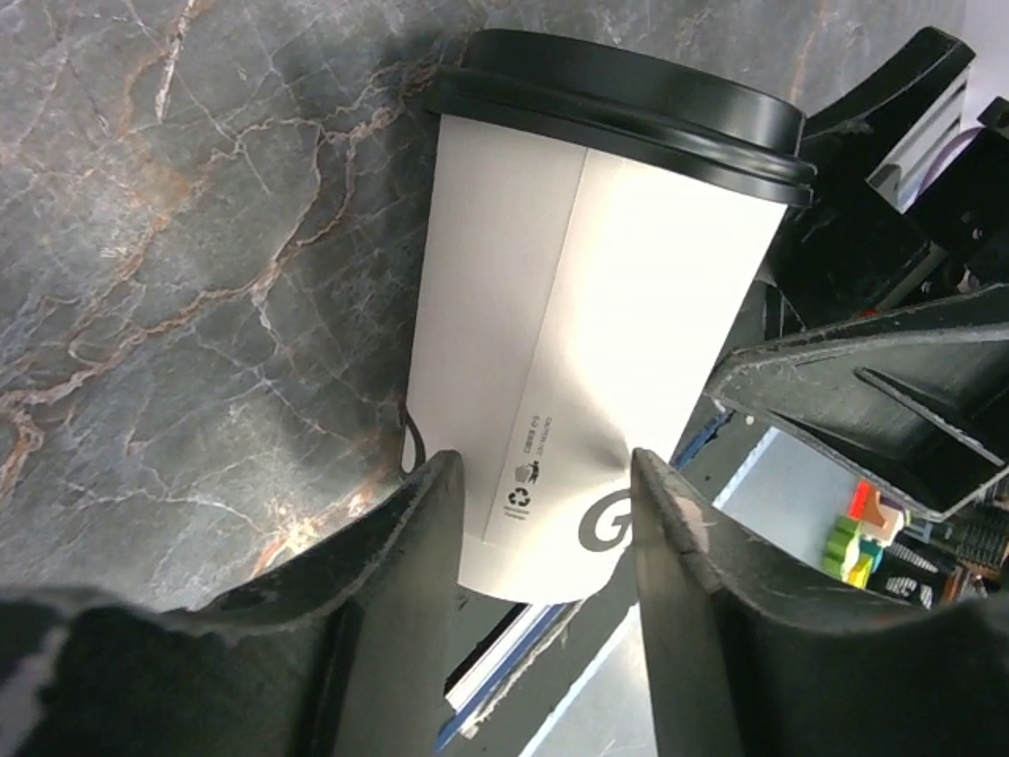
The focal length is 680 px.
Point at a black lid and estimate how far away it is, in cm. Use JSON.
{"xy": [604, 98], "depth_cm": 12.2}
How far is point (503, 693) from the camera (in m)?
0.262
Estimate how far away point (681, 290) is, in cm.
13.4
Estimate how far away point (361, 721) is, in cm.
6.6
